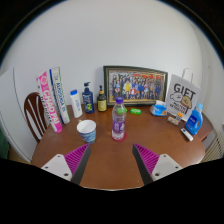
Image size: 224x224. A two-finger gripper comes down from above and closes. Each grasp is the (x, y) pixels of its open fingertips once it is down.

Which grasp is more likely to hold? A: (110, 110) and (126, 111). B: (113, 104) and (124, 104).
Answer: B

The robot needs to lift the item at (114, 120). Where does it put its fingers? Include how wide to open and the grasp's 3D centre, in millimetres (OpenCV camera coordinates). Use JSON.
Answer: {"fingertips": [[112, 104], [126, 106]], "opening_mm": 59, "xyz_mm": [27, -25, 355]}

